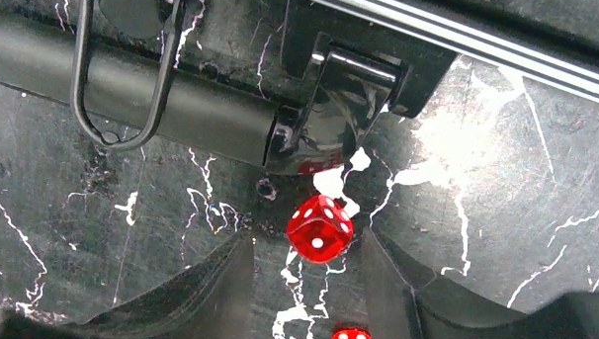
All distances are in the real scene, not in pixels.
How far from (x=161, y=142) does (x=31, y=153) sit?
5.3cm

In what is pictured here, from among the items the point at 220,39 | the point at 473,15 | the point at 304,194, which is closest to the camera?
the point at 473,15

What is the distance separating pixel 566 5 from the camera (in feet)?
0.274

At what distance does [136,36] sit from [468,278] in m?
0.144

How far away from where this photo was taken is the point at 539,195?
0.147m

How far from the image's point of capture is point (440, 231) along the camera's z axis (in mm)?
158

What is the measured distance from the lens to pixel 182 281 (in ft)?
0.317

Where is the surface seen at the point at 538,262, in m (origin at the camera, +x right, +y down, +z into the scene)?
(0.091, 0.035, 0.158)

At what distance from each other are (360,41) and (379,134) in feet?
0.195

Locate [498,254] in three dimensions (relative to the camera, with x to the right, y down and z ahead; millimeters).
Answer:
(76, 32, 159)

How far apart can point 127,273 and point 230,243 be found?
83 millimetres

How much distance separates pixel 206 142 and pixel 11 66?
60 mm

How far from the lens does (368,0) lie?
0.264 ft

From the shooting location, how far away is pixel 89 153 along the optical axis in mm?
163

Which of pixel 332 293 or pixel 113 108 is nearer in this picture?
pixel 113 108

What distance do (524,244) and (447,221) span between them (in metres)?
0.031

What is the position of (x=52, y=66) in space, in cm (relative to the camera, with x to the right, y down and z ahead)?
(-7.1, -2.9, 12.5)

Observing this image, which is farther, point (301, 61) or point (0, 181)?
point (0, 181)

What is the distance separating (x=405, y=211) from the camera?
0.157 metres

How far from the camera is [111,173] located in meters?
0.165

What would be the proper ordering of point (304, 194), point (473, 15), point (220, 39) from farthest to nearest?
point (304, 194)
point (220, 39)
point (473, 15)

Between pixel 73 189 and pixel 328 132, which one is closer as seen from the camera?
pixel 328 132

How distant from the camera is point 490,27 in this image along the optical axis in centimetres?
8.5
